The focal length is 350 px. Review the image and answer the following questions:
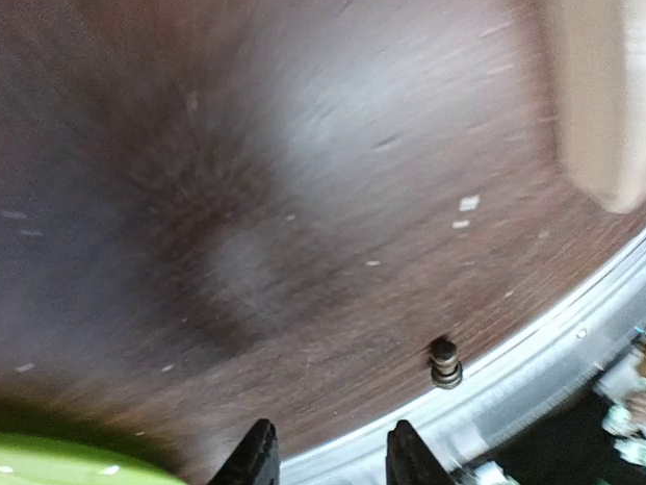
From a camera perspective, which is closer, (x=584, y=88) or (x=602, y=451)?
(x=584, y=88)

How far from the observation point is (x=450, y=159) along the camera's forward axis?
8.0 cm

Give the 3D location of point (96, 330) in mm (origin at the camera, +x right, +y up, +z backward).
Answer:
(-61, -23, -79)

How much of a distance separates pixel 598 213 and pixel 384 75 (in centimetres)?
13.2

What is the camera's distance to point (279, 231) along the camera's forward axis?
3.08 inches

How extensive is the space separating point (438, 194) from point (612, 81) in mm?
54

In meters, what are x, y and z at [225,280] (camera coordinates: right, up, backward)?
(-0.024, -0.009, -0.082)

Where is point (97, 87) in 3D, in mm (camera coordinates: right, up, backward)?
(-37, 26, -46)

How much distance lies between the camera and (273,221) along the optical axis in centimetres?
7.6

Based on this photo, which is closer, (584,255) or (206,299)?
(206,299)

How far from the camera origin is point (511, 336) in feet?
0.583

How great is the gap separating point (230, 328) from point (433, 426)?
22.4 cm

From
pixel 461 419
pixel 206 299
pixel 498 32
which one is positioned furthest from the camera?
pixel 461 419

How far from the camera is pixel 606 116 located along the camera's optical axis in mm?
64

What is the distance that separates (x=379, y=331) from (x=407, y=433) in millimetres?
45

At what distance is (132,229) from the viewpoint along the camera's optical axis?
2.56 inches

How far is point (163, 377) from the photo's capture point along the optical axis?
0.329 feet

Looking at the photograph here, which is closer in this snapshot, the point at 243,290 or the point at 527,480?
the point at 243,290

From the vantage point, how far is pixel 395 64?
0.198 ft

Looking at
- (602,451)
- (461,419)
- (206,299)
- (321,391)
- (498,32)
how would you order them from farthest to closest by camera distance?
(602,451), (461,419), (321,391), (206,299), (498,32)

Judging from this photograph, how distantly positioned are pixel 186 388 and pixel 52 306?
56 millimetres

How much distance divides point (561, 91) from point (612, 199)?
36mm

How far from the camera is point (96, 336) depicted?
80mm
